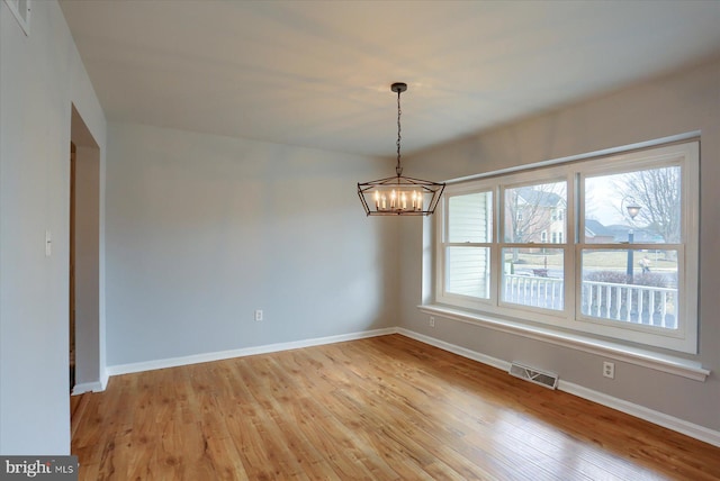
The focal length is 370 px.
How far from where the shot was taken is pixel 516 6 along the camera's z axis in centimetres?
191

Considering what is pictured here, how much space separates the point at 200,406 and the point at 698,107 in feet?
14.3

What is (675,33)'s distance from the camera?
2.14m

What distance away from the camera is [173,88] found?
2928 mm

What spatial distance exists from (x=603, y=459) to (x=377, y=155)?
4.11 meters

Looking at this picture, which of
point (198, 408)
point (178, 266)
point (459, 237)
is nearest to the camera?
point (198, 408)

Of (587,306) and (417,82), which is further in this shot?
(587,306)

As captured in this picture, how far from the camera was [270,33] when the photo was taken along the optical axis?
216 centimetres

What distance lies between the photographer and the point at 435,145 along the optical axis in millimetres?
4695

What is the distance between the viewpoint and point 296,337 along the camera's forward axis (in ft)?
15.5

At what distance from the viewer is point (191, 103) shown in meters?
3.26

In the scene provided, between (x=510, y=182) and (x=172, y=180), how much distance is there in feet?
12.1

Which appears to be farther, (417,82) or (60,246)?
(417,82)

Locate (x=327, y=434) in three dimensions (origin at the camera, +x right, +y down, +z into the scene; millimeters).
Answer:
(-227, 1375, 2635)

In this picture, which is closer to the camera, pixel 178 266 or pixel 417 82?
pixel 417 82

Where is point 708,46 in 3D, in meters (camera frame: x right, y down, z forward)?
(2.14, -1.19, 2.29)

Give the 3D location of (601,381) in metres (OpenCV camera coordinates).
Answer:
(2.00, 1.17, 3.09)

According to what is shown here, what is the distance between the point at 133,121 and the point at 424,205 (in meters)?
3.52

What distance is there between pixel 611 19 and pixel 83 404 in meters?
4.58

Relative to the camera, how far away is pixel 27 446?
4.78ft

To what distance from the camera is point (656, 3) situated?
1.88m

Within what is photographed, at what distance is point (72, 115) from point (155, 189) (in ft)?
5.04

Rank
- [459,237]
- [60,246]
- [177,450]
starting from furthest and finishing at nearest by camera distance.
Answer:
[459,237] → [177,450] → [60,246]
